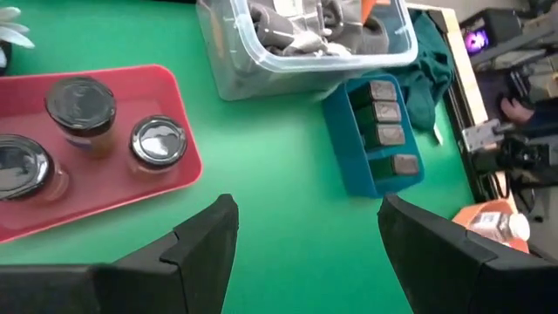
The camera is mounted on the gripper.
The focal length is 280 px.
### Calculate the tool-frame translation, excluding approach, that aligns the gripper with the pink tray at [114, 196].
Left by 19.0 cm; down by 8.5 cm.

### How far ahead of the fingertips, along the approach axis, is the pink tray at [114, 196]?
About 17.2 cm.

